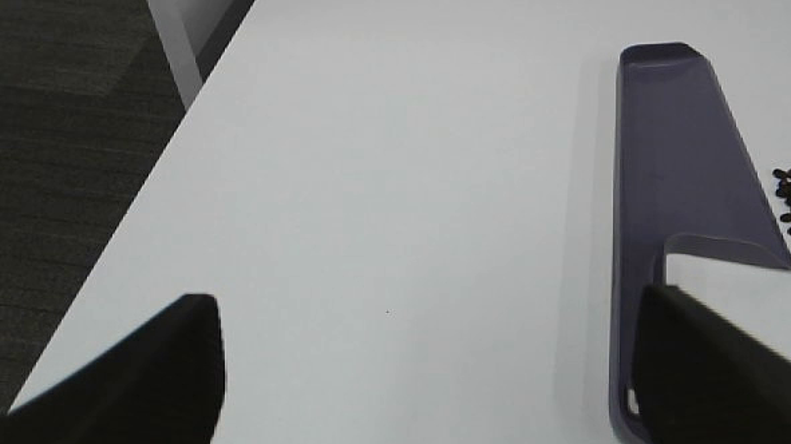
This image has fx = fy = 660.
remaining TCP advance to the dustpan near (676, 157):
15.2 in
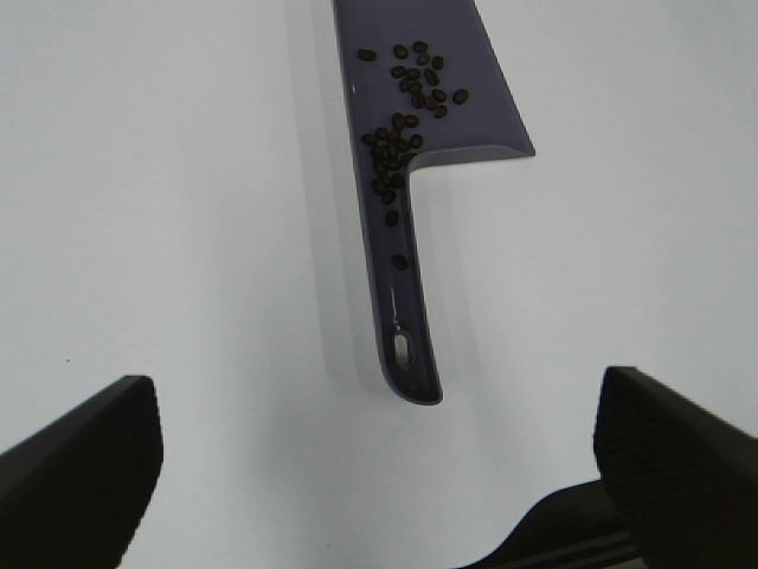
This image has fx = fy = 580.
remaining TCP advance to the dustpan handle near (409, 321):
8.6 in
